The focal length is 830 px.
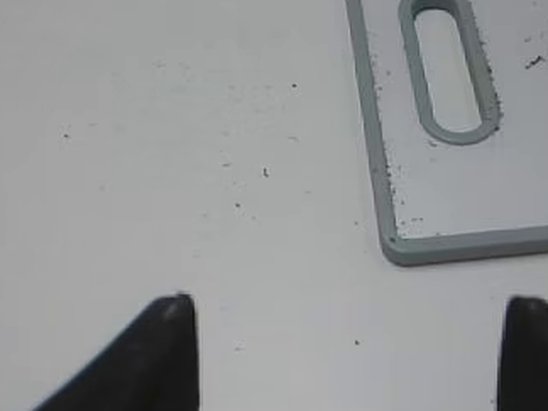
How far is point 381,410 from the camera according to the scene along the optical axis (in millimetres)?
336

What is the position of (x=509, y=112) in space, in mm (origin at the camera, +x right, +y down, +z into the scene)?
(116, -46, 401)

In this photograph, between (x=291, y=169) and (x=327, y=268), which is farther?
(x=291, y=169)

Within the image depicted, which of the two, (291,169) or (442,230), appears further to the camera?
(291,169)

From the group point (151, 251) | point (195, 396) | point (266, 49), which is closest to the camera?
point (195, 396)

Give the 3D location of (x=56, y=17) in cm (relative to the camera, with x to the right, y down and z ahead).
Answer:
(-12.4, -10.8, 47.9)

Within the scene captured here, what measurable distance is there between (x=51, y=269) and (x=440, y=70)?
8.45 inches

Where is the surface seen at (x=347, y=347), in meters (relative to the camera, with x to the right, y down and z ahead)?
(0.031, 0.059, 0.352)

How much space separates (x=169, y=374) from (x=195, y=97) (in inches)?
13.45

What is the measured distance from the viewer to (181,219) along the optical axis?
0.395 meters

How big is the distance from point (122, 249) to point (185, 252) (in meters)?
0.029

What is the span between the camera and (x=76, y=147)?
1.396 feet

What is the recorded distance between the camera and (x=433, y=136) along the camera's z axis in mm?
398

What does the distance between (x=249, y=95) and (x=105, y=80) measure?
7.9cm

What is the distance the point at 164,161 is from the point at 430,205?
0.436 feet

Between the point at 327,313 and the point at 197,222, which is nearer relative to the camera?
the point at 327,313

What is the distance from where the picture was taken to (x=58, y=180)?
16.38 inches

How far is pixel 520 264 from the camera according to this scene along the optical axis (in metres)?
0.364

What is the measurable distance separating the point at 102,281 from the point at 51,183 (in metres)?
0.064

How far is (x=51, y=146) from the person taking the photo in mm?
428

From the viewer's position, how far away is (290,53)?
44.6 cm

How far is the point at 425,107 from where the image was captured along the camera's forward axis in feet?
1.341

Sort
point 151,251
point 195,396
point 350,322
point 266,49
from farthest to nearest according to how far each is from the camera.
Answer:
point 266,49, point 151,251, point 350,322, point 195,396
